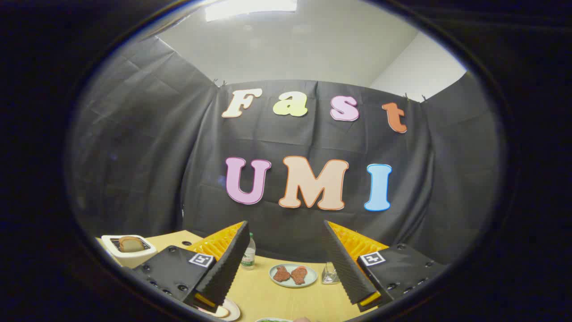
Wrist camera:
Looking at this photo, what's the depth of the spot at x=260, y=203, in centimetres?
The depth is 76.6 cm.

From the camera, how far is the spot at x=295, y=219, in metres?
Close to 0.729 m.

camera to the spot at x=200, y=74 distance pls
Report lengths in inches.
The camera is 35.6 in from the spot at x=200, y=74.

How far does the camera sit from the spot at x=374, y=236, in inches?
Roughly 26.1 in from the viewpoint.

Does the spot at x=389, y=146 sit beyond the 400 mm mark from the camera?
Yes

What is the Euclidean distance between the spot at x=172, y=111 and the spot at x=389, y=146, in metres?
Best guess: 1.506 m.

